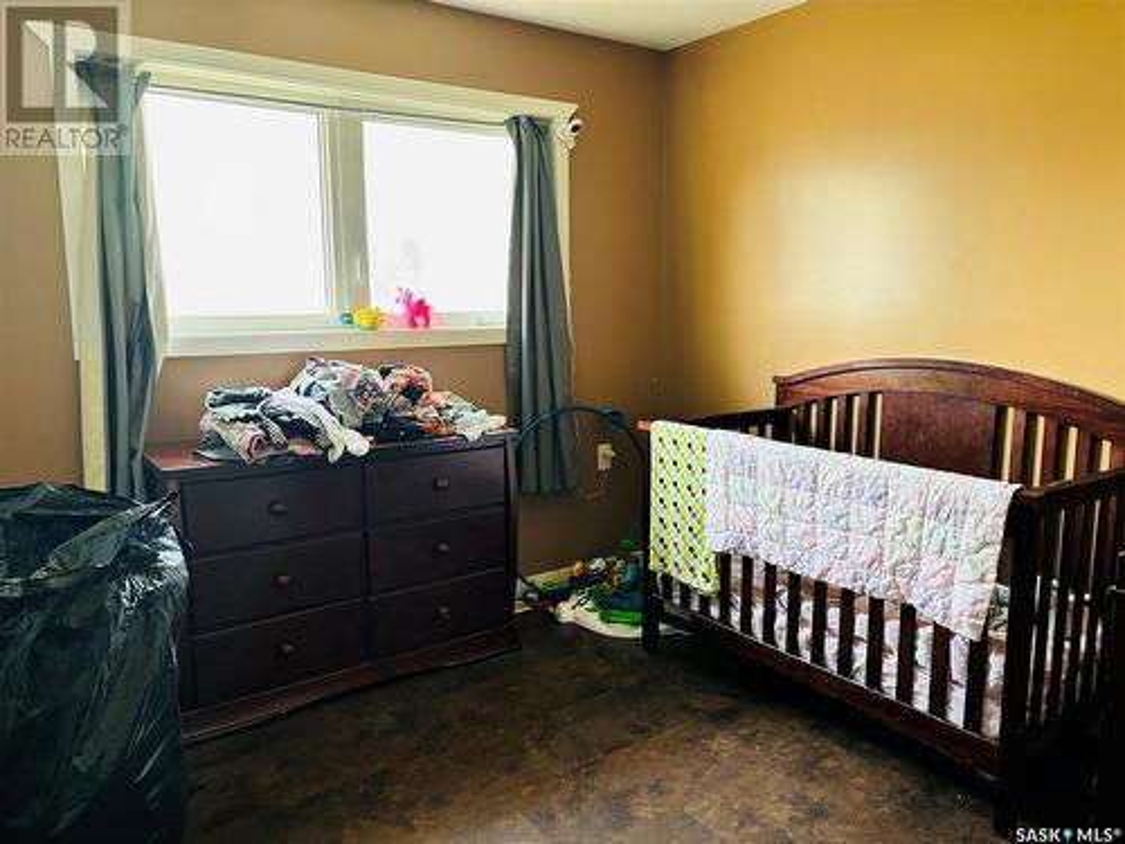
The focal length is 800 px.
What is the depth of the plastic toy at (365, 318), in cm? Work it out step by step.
Endpoints: (338, 318), (386, 318)
True size ≈ 17.1 cm
Apparent size = 386 - 338 = 48 px
Depth = focal length · true size / apparent size = 800 · 17.1 / 48 = 285.0 cm
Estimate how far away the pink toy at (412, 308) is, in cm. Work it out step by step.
Endpoints: (409, 288), (409, 329)
True size ≈ 15.2 cm
Apparent size = 329 - 288 = 41 px
Depth = focal length · true size / apparent size = 800 · 15.2 / 41 = 296.6 cm
